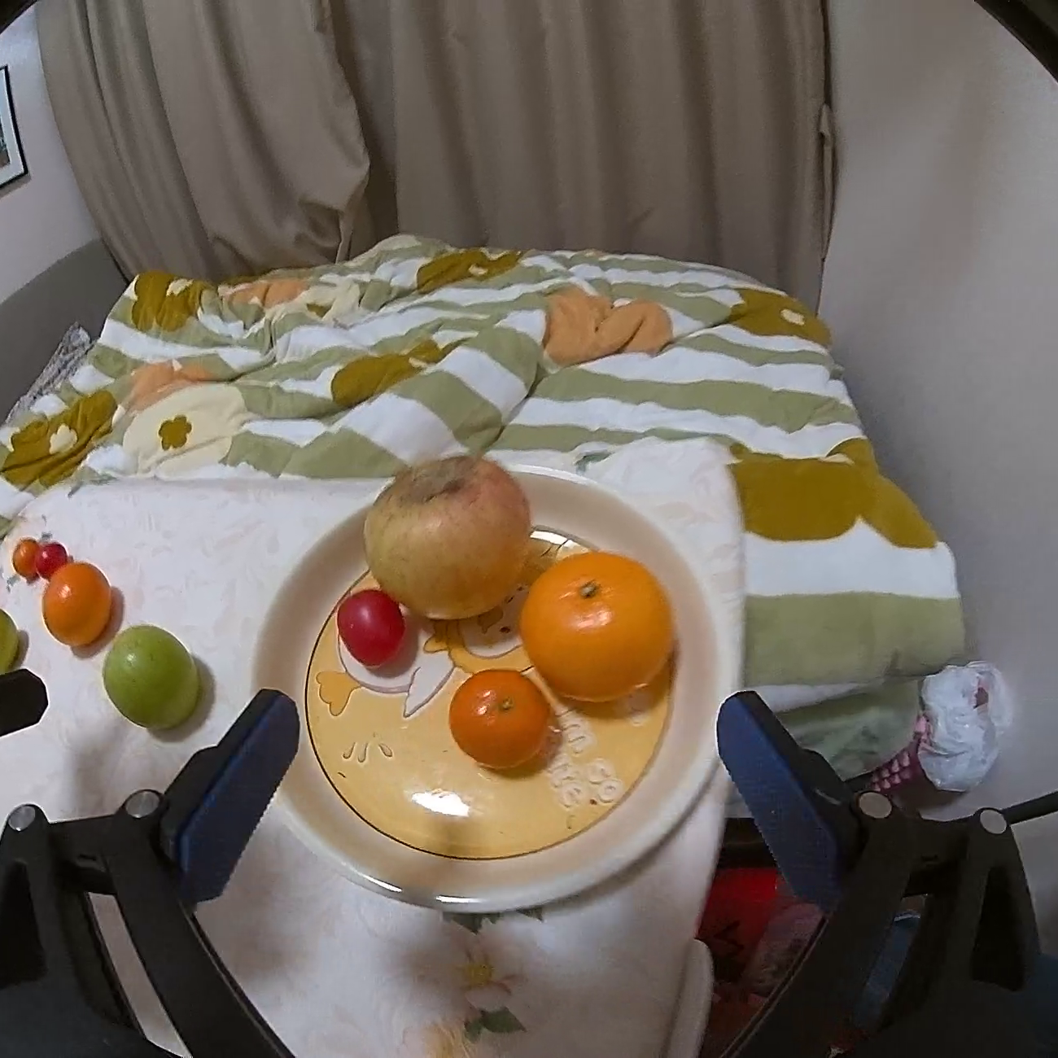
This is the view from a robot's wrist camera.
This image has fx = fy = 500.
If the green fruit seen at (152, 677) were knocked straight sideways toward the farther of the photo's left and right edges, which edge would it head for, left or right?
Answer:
right
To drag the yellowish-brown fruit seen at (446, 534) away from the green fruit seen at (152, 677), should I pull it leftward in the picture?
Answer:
no
